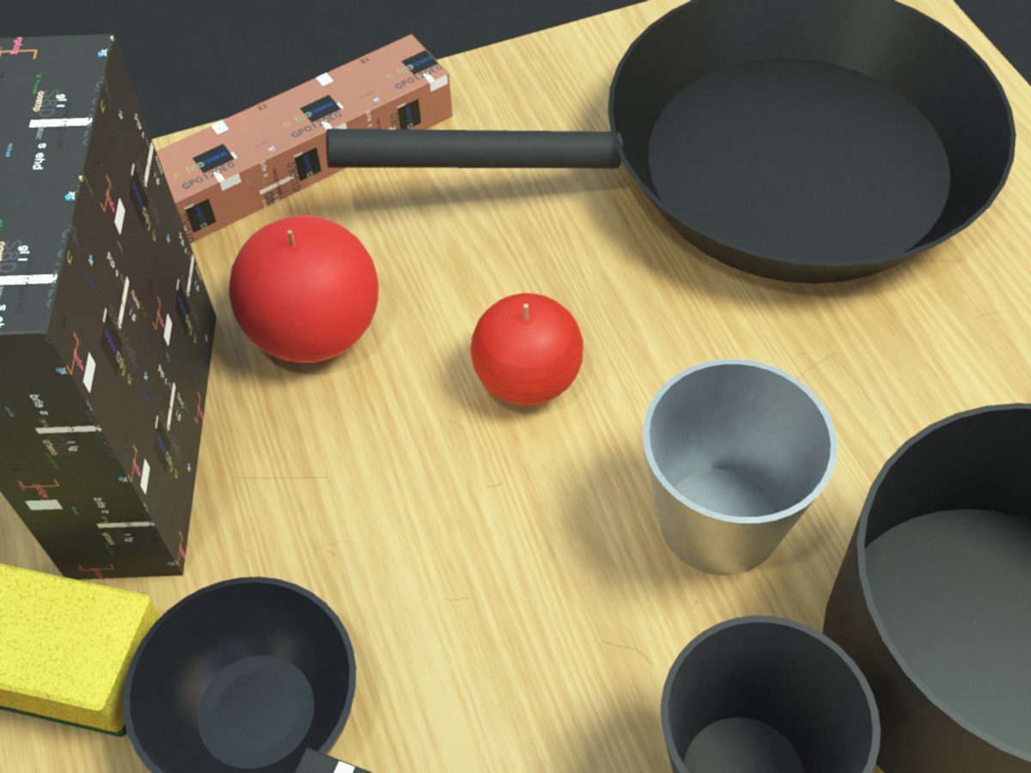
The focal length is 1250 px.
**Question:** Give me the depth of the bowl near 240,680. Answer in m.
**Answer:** Roughly 0.596 m

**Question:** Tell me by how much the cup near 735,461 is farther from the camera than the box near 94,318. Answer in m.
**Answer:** Roughly 0.136 m

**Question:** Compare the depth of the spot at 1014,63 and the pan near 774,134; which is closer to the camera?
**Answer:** The pan near 774,134

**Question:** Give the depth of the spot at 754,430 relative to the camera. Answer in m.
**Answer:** Roughly 0.628 m

